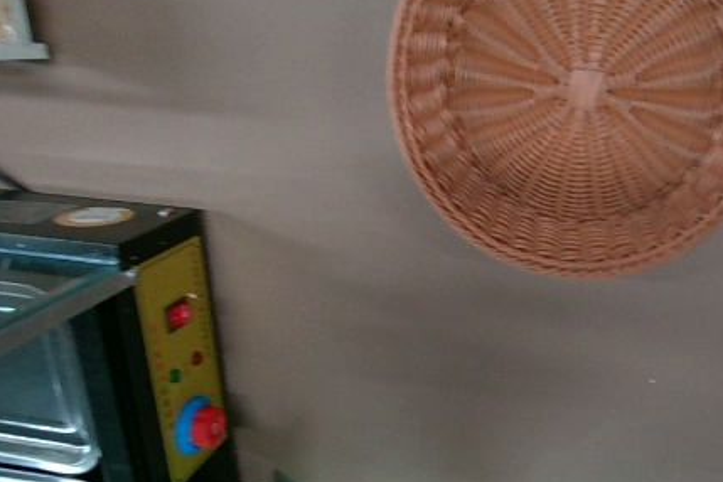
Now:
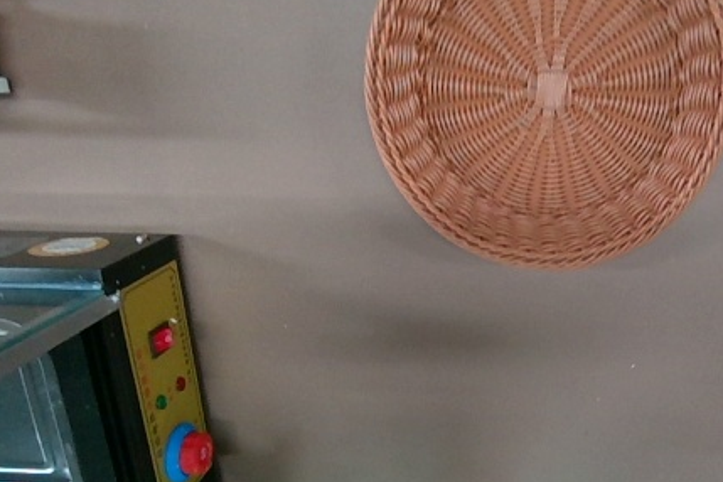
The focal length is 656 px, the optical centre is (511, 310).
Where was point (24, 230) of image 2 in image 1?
[59, 194]
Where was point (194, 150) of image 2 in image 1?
[221, 127]
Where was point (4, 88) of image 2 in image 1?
[43, 54]
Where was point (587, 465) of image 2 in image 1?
[597, 476]
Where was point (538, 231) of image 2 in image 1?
[561, 236]
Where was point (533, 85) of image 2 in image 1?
[566, 82]
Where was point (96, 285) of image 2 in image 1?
[112, 260]
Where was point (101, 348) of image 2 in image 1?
[115, 321]
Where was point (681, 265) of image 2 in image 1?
[711, 282]
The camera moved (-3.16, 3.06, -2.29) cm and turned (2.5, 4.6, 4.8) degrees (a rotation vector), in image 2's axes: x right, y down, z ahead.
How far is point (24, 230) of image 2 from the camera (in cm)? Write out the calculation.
In image 1: (59, 194)
Lens distortion: small
Without the rotation = (59, 194) rotated by (-2.5, -4.6, -4.8) degrees = (-28, 260)
Parallax in x = -28 - 24 = -52 px
Pixels from centre = -28 - 511 = -539 px
Depth = (focal length * move right - pixels from centre * move ahead) / parallax = (656 * (-3.16) - (-539) * (-2.29)) / (-52) = (-2072.96 - 1234.31) / (-52) = -3307.27 / (-52) = 63.6 cm
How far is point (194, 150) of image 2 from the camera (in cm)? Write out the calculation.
In image 1: (221, 127)
Lens distortion: small
Without the rotation = (221, 127) rotated by (-2.5, -4.6, -4.8) degrees = (145, 178)
Parallax in x = 145 - 194 = -49 px
Pixels from centre = 145 - 511 = -366 px
Depth = (focal length * move right - pixels from centre * move ahead) / parallax = (656 * (-3.16) - (-366) * (-2.29)) / (-49) = (-2072.96 - 838.14) / (-49) = -2911.1 / (-49) = 59.4 cm
